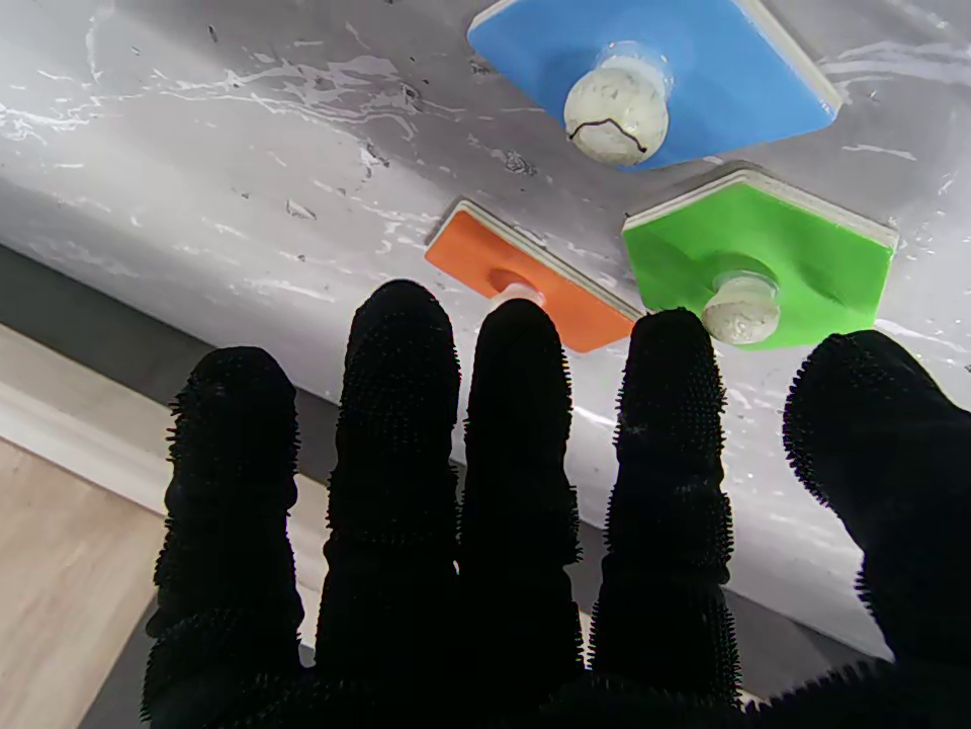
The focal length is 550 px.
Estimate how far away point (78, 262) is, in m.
0.333
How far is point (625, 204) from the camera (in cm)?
10.5
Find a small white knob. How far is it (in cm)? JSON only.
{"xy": [740, 312], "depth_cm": 10.3}
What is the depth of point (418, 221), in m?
0.139
